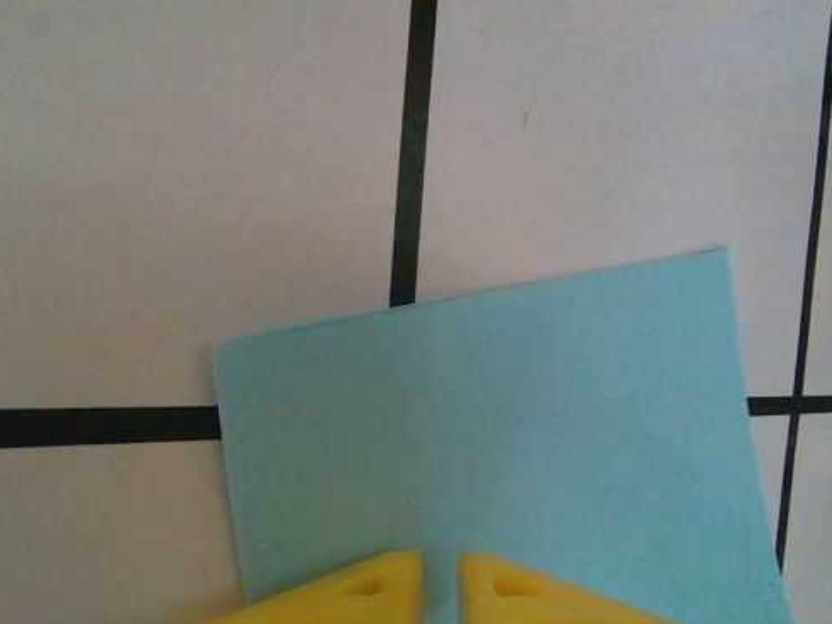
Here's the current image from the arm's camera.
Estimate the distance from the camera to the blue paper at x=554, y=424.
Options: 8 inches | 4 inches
4 inches
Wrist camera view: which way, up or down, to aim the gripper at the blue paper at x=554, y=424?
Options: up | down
up
